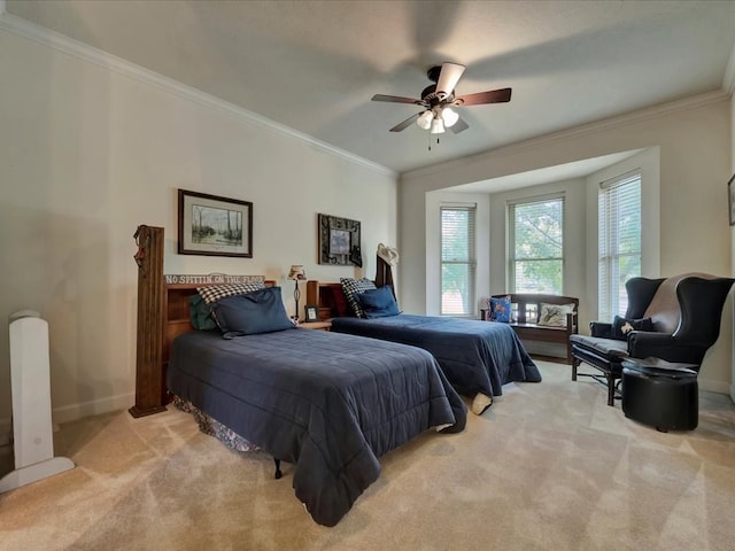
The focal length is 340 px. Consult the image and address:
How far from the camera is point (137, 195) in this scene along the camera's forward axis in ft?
9.59

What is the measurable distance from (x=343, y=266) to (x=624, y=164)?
3.64 meters

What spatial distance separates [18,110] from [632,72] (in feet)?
15.7

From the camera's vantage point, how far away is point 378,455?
181 cm

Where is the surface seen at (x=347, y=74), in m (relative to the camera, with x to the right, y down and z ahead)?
(-0.17, -1.71, 2.92)

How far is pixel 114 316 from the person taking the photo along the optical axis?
9.19 feet

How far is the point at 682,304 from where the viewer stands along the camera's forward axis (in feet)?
9.07

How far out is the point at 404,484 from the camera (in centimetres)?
179

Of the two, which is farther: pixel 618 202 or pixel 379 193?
pixel 379 193

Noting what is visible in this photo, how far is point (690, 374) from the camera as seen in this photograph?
241cm

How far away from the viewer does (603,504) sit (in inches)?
64.3

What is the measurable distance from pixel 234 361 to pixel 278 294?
3.68ft

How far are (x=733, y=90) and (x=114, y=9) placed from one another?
497 centimetres

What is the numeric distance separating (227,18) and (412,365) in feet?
8.55

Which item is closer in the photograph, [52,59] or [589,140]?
[52,59]

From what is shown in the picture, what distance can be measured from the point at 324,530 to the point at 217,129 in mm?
3494

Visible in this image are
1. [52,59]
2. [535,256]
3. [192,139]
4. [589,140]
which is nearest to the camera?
[52,59]

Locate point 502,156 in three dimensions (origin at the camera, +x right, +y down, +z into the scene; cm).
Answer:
(184, -162, 468)

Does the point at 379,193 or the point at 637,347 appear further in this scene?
the point at 379,193

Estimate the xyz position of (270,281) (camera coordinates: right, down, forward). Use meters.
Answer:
(-1.07, 0.07, 3.79)

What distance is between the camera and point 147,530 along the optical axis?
1.45 metres

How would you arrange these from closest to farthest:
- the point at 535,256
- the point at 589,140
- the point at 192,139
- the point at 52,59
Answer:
1. the point at 52,59
2. the point at 192,139
3. the point at 589,140
4. the point at 535,256

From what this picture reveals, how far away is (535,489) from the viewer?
175 cm
